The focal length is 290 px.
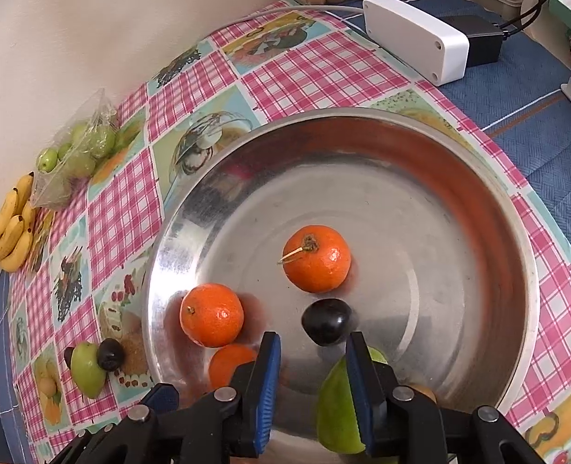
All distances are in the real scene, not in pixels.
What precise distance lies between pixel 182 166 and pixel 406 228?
20.2cm

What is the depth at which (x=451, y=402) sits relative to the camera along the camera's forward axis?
0.11m

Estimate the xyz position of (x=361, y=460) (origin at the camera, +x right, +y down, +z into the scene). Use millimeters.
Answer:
(38, 120, 111)

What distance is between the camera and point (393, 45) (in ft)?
0.68

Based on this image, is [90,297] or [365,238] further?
[90,297]

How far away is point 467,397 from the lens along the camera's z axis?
0.10 meters

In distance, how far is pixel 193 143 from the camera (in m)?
0.26

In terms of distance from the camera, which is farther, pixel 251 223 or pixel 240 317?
pixel 251 223

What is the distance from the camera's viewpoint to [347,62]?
0.23m

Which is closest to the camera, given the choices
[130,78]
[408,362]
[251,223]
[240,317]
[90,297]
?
[408,362]

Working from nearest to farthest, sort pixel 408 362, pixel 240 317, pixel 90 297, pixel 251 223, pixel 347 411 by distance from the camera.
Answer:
1. pixel 347 411
2. pixel 408 362
3. pixel 240 317
4. pixel 251 223
5. pixel 90 297

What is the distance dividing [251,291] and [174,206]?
80mm

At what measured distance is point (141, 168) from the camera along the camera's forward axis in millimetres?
281

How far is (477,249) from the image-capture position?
131mm

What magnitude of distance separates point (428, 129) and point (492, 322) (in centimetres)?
11.1

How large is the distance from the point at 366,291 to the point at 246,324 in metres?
0.08

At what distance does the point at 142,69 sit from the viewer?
36.6cm

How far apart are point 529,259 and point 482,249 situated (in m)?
0.03

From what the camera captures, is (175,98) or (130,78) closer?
(175,98)

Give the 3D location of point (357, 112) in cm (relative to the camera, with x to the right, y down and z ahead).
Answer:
(4.2, -7.5, 16.2)

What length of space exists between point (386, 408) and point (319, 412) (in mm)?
65

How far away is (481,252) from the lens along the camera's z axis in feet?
0.42

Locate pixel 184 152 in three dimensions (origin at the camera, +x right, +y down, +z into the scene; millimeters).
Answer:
(-98, -78, 259)
